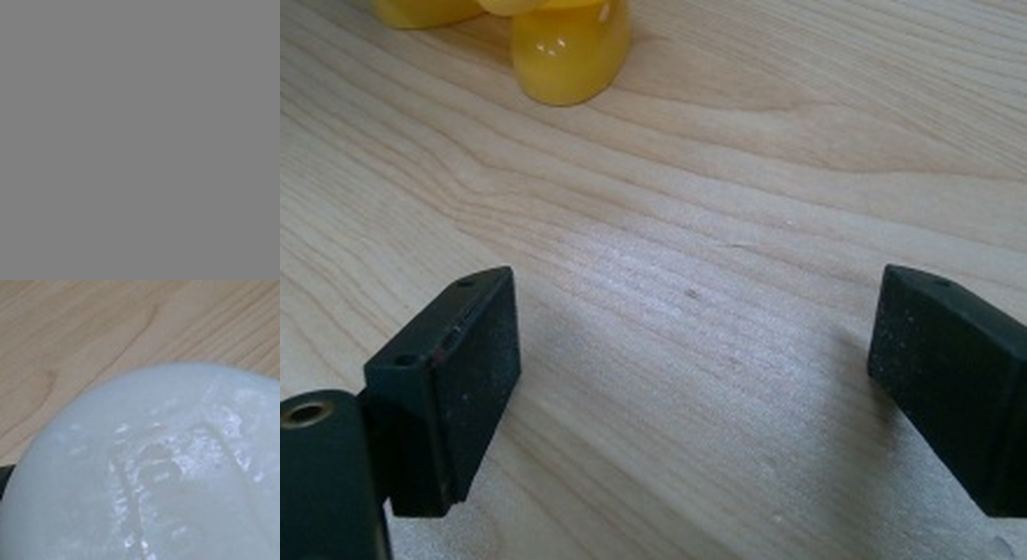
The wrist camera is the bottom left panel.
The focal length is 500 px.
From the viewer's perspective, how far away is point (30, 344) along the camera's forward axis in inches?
9.15

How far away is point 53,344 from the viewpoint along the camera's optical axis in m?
0.23

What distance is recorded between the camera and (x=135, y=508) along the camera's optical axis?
7.1cm

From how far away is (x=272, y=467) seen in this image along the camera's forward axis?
0.07m

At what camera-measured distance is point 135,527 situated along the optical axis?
0.227ft

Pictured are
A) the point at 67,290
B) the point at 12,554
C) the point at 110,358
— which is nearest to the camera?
the point at 12,554

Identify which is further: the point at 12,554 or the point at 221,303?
the point at 221,303

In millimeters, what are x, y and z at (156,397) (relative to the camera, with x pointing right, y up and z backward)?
(3, 3, -81)

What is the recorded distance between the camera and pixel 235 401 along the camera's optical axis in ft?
0.26

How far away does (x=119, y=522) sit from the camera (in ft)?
0.23

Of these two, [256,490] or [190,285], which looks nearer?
[256,490]

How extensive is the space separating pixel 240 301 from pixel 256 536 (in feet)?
0.68

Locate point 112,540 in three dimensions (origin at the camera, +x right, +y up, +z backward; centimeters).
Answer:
(-0.4, -1.7, -6.9)

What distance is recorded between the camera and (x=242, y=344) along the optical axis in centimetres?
24.1

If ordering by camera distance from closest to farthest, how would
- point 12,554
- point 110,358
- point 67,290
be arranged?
point 12,554 → point 110,358 → point 67,290

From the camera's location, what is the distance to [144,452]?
75 millimetres

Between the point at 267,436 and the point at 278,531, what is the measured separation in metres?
0.01

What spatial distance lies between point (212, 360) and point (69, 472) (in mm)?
170

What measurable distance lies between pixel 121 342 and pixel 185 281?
55 mm

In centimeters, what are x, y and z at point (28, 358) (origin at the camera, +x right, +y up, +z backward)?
(-5.1, 2.7, -22.8)

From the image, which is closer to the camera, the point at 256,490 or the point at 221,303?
the point at 256,490
